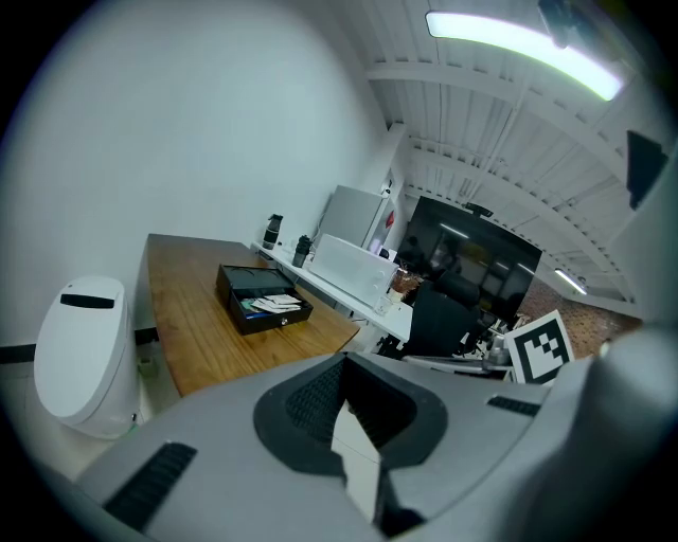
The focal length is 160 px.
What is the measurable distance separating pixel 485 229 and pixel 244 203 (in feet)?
6.085

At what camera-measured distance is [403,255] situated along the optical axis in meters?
1.393

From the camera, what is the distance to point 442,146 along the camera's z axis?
1776mm

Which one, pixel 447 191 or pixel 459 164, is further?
pixel 447 191

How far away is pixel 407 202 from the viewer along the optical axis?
12.915 feet

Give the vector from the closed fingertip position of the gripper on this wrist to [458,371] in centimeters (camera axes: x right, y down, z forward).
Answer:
(11.2, 4.7, 1.9)

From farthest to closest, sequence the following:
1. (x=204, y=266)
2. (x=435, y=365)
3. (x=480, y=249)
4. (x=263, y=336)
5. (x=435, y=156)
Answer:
1. (x=435, y=156)
2. (x=480, y=249)
3. (x=204, y=266)
4. (x=263, y=336)
5. (x=435, y=365)

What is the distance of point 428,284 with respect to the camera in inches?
43.96

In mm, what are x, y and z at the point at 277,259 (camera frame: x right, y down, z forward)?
(-414, -91, 974)

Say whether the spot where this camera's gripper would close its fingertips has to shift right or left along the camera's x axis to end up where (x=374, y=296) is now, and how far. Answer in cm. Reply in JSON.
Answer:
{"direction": "right", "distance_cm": 15.7}

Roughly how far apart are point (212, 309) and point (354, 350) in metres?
1.511

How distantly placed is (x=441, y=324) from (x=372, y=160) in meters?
2.059

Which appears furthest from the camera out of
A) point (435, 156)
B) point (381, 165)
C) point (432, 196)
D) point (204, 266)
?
point (432, 196)

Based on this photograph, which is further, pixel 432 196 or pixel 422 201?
pixel 432 196

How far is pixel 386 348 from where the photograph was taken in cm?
106.3

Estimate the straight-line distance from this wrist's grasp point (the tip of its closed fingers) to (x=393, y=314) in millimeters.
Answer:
832

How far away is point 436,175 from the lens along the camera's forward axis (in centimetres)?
257.1

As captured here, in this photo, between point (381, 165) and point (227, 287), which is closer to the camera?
point (227, 287)

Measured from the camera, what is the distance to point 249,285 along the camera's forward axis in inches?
17.75

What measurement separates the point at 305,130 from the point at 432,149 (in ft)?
7.173

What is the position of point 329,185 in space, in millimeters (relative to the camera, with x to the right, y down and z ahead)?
(-122, -883, 1475)

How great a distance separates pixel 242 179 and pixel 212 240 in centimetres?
41.8

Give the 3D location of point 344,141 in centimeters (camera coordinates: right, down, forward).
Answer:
(2.5, -130.3, 130.3)

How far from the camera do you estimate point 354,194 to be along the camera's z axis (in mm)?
1356

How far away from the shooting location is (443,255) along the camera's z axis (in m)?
1.230

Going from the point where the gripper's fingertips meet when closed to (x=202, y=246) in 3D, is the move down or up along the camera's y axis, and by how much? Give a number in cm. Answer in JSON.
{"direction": "up", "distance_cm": 20.3}

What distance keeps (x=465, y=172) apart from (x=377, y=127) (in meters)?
1.500
